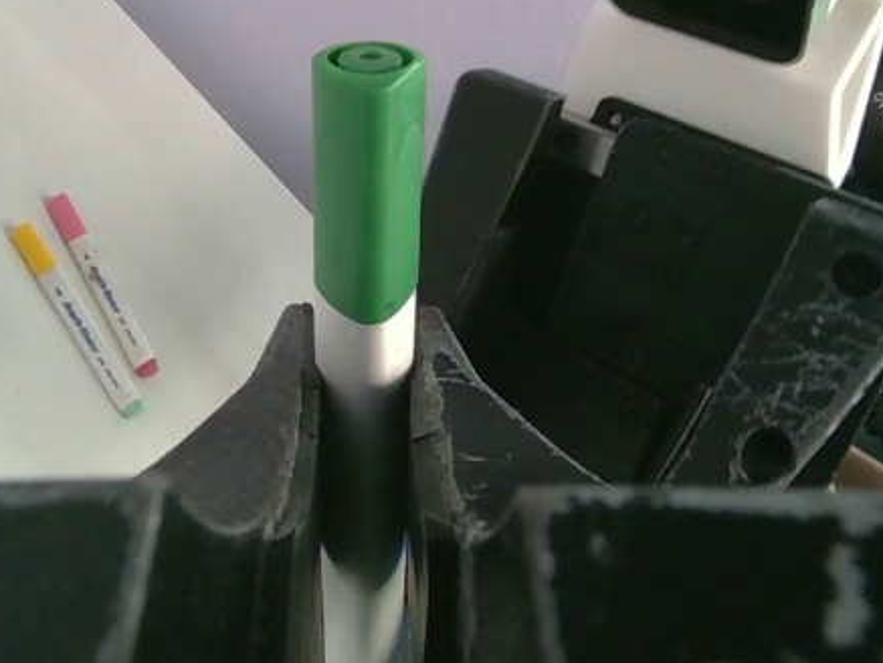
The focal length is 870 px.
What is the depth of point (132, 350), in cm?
48.8
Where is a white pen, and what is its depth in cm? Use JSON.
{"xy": [27, 239], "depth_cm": 47.6}
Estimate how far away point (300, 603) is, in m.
0.08
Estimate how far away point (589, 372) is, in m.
0.18
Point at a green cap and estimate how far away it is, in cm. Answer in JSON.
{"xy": [366, 75], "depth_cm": 9.3}
